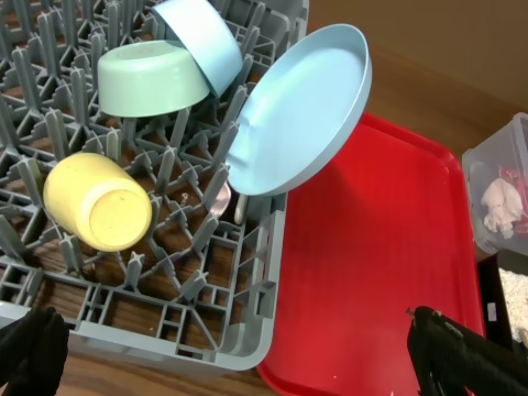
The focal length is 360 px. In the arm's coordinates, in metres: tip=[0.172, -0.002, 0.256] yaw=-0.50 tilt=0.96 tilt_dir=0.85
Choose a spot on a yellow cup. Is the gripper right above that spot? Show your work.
Yellow cup: pixel (97, 201)
Going straight down, the gripper lands at: (159, 357)
Gap right in the image ≈ -0.057 m
Gap up in the image ≈ 0.100 m
Image right, in the arm's axes = (cos(yaw), sin(yaw)) = (cos(-0.50), sin(-0.50)) = (0.878, -0.479)
Image up, in the arm's axes = (-sin(yaw), cos(yaw)) = (0.479, 0.878)
Move = gap right × image right + gap up × image up = -0.057 × (0.878, -0.479) + 0.100 × (0.479, 0.878) = (-0.002, 0.115) m
New position = tip + move = (0.172, -0.002) + (-0.002, 0.115) = (0.170, 0.113) m
Distance to move = √((-0.002)² + 0.115²) = 0.115 m
Lined up (within 0.02 m)? 0.115 ≥ 0.02, so no
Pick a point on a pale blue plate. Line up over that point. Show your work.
Pale blue plate: pixel (305, 105)
Going straight down, the gripper lands at: (159, 357)
Gap right in the image ≈ 0.122 m
Gap up in the image ≈ 0.241 m
Image right, in the arm's axes = (cos(yaw), sin(yaw)) = (cos(-0.50), sin(-0.50)) = (0.878, -0.479)
Image up, in the arm's axes = (-sin(yaw), cos(yaw)) = (0.479, 0.878)
Move = gap right × image right + gap up × image up = 0.122 × (0.878, -0.479) + 0.241 × (0.479, 0.878) = (0.223, 0.153) m
New position = tip + move = (0.172, -0.002) + (0.223, 0.153) = (0.395, 0.151) m
Distance to move = √(0.223² + 0.153²) = 0.270 m
Lined up to begin with (within 0.02 m)? 0.270 ≥ 0.02, so no
